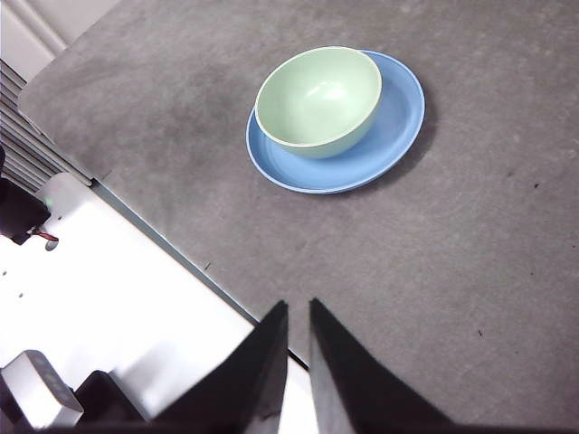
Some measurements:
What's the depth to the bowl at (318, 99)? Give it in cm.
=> 47.9
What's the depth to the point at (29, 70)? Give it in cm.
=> 130.3
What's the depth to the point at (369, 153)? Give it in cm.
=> 43.4
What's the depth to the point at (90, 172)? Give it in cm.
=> 55.4
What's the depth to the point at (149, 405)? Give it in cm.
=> 37.9
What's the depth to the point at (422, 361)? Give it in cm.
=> 33.3
